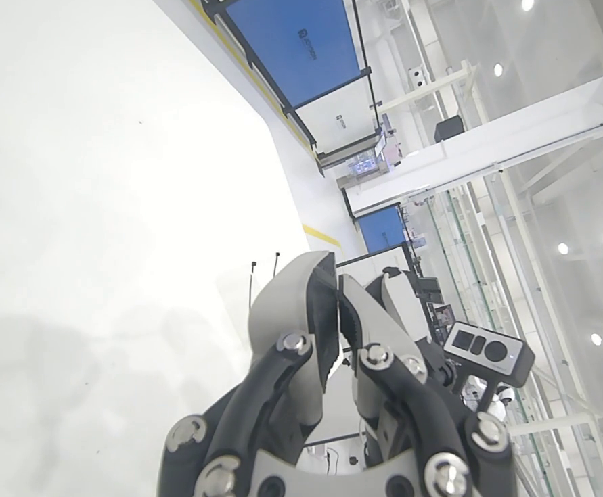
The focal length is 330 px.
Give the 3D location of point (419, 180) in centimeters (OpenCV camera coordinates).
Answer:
(145.7, -82.9, 369.6)

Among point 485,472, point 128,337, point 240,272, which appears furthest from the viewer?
point 240,272

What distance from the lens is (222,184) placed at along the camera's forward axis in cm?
44.2

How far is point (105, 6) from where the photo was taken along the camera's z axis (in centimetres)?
33.3

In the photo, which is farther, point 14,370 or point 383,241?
point 383,241

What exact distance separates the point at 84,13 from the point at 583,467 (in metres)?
6.588

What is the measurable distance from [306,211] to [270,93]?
38.70 inches

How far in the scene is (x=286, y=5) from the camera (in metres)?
1.900

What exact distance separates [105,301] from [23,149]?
106 mm

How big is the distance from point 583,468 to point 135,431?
6.457 meters

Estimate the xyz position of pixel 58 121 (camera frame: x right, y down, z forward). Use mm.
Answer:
(-172, -90, 242)

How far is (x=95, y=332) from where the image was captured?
0.673 feet

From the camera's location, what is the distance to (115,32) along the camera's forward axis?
335 mm

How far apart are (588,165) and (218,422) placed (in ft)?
13.616

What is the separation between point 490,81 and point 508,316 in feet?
11.424

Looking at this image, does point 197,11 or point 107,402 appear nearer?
point 107,402

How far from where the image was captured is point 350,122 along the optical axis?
3286 mm

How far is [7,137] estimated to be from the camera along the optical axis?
20.5 centimetres

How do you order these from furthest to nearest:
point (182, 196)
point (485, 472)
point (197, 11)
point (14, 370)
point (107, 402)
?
point (197, 11), point (182, 196), point (107, 402), point (14, 370), point (485, 472)

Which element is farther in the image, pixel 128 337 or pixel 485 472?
pixel 128 337

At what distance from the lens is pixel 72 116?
0.256m

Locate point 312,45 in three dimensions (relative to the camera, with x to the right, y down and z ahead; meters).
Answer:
(0.085, -1.392, 2.223)

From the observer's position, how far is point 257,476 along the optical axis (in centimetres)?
6.1
